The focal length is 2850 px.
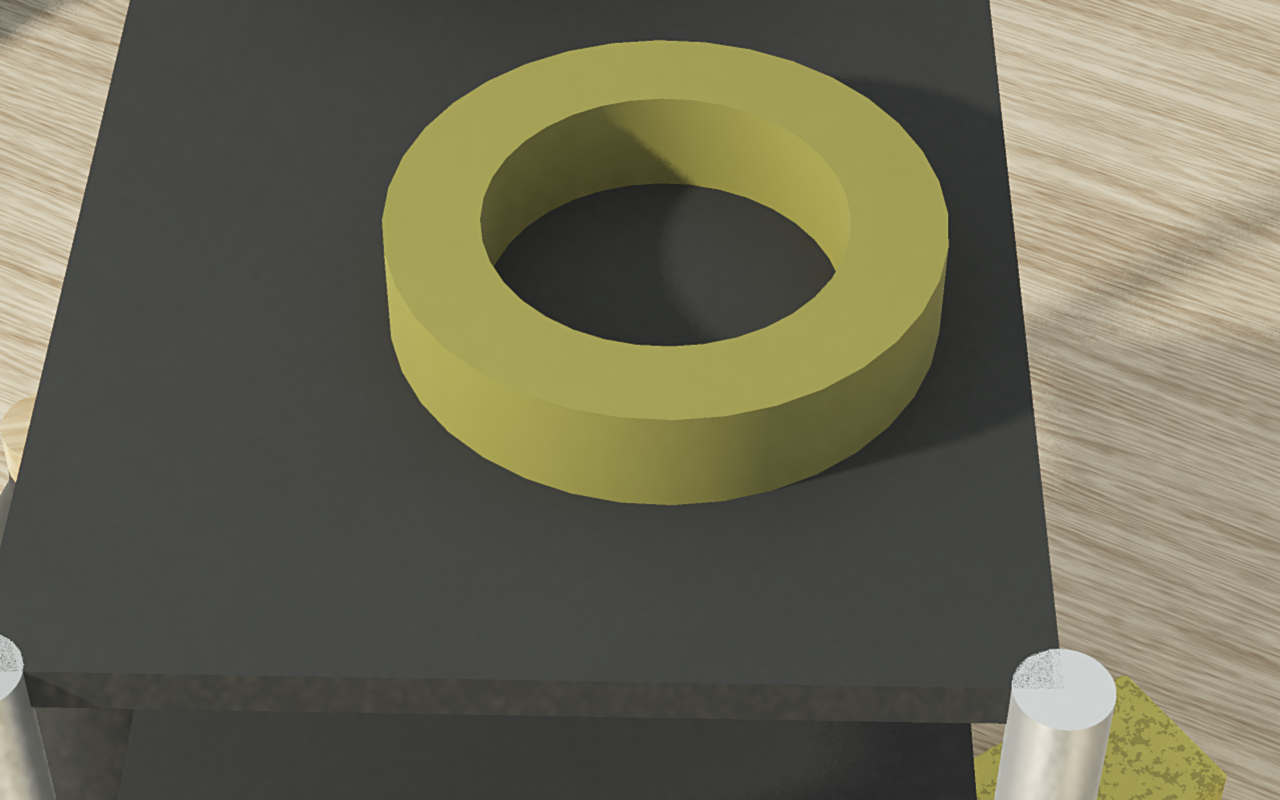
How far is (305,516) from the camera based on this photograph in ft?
1.831

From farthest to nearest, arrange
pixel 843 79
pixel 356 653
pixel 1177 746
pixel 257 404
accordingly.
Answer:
1. pixel 1177 746
2. pixel 843 79
3. pixel 257 404
4. pixel 356 653

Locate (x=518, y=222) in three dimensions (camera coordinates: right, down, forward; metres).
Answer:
(-0.026, -0.038, 0.614)

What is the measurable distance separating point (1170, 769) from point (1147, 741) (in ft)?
0.052

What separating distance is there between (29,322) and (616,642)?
894 millimetres

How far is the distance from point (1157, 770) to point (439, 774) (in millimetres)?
530

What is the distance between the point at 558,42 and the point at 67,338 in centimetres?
14.1

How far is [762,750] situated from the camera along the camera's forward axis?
685mm

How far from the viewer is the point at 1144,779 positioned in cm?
113.7

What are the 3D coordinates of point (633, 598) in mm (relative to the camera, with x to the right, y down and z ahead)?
(-1, 38, 544)

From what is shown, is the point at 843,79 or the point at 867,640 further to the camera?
the point at 843,79

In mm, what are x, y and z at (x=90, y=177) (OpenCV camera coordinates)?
(-121, -49, 629)

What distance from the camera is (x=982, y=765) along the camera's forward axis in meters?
1.142

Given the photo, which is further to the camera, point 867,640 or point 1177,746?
point 1177,746

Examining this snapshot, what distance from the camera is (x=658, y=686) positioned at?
20.87 inches

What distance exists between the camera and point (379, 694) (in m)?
0.533

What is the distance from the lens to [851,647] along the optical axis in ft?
1.756

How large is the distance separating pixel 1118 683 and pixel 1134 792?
5.5cm

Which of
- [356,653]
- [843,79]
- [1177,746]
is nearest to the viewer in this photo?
[356,653]

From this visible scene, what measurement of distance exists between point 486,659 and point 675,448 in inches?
2.18

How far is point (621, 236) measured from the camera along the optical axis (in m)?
0.616

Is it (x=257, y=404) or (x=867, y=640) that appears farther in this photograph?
(x=257, y=404)

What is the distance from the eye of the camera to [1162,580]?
126.3 cm
